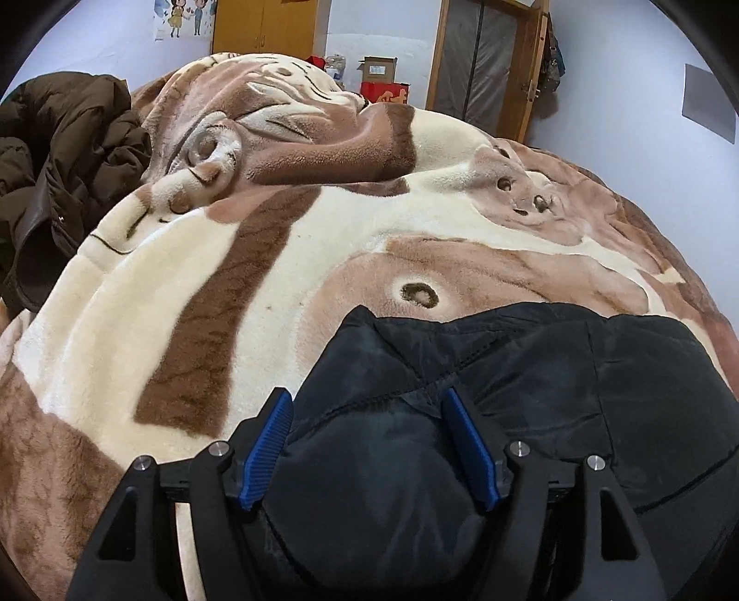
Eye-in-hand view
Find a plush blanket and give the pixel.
(184, 287)
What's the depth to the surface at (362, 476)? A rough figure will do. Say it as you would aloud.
ten centimetres
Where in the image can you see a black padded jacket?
(508, 393)
